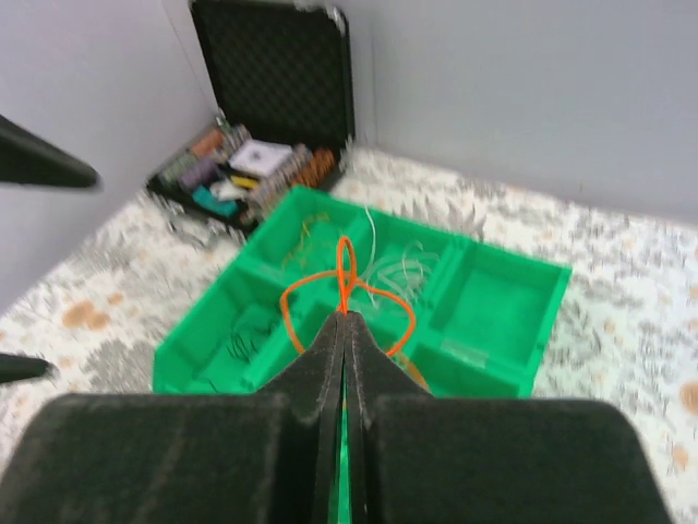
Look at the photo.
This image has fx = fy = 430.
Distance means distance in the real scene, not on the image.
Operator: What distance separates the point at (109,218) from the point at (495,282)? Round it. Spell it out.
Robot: sixty-nine centimetres
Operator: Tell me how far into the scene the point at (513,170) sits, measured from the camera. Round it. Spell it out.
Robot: sixty-four centimetres
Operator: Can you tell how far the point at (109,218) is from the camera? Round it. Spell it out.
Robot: eighty centimetres
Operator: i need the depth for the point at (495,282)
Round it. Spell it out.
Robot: fifty-four centimetres
